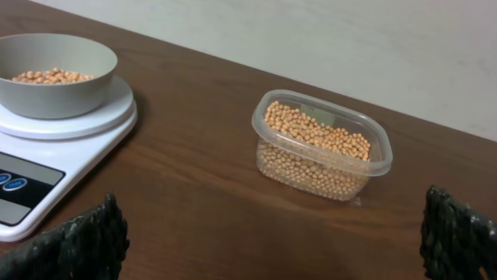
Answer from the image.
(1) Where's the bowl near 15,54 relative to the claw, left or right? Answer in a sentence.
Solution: In this image, the bowl near 15,54 sits on the gripper's left.
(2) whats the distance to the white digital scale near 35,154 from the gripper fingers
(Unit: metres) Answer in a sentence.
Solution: The distance separating the white digital scale near 35,154 from the fingertips is 0.274 meters.
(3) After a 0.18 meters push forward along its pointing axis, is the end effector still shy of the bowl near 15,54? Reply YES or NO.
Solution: YES
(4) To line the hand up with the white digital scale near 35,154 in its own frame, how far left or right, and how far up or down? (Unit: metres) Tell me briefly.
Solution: You'd move 0.211 meters left and 0.072 meters down.
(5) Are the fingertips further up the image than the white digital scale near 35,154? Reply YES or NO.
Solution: NO.
